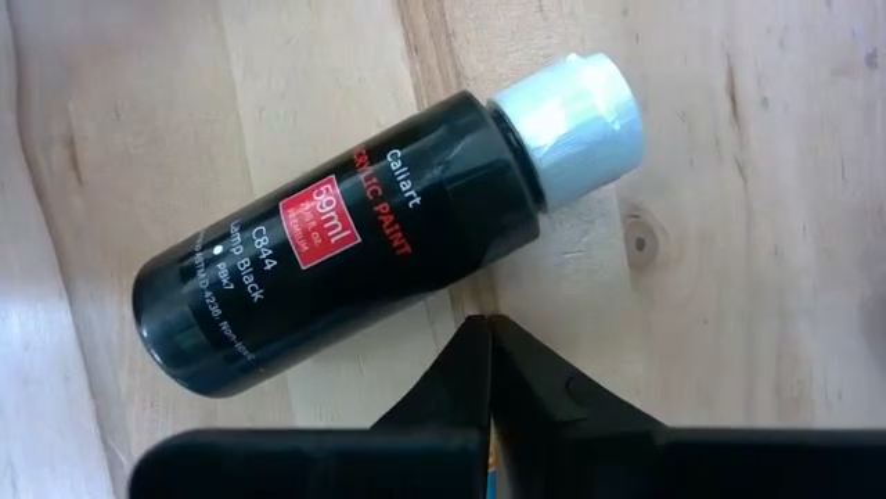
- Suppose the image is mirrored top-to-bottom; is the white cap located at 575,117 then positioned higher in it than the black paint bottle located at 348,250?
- no
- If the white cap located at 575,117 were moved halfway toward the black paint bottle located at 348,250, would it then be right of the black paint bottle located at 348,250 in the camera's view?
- yes
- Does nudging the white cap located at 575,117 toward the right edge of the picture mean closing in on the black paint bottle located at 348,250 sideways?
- no
